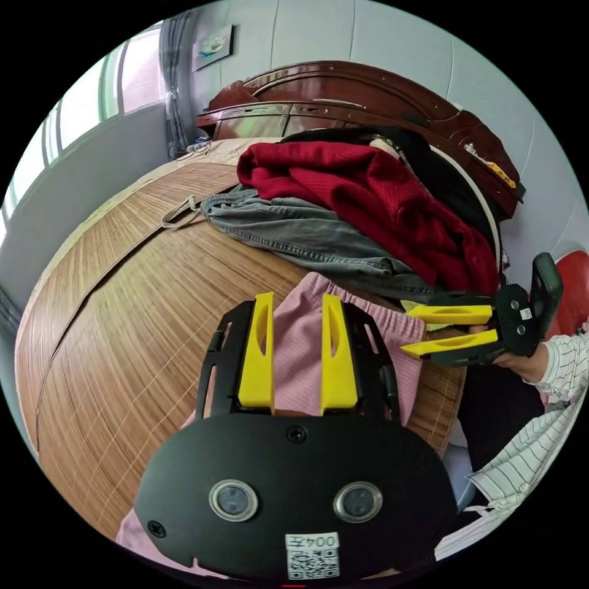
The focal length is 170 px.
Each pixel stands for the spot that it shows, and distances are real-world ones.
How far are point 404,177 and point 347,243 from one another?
0.540ft

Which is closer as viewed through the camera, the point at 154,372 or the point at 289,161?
the point at 154,372

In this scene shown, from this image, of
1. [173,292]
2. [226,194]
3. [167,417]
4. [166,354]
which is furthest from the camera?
[226,194]

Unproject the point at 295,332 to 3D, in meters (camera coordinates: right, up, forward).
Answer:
(-0.001, -0.044, 0.234)

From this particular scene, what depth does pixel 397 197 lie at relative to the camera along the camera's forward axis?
21.0 cm

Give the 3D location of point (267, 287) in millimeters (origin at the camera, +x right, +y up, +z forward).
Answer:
(-50, 23, 306)

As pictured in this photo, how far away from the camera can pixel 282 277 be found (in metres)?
0.321

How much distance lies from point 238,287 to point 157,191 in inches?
29.66

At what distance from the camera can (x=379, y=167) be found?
220mm

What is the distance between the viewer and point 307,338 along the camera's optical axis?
23.2 centimetres

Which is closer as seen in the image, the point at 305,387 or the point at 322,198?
the point at 305,387

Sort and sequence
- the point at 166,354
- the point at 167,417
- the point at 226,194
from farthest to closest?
the point at 226,194
the point at 166,354
the point at 167,417

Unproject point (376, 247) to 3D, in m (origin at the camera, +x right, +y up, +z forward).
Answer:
(0.139, 0.091, 0.273)

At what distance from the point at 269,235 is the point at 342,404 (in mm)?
307

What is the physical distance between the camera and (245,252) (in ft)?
1.147

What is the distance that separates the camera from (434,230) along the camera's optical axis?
223 millimetres

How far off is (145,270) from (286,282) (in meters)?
0.337

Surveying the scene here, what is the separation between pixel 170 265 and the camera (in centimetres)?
32.1

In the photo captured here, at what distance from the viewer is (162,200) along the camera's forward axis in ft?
1.593

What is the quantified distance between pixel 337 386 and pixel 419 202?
0.986 ft

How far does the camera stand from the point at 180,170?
0.703m

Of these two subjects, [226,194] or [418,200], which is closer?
[418,200]

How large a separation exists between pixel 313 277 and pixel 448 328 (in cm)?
29.3
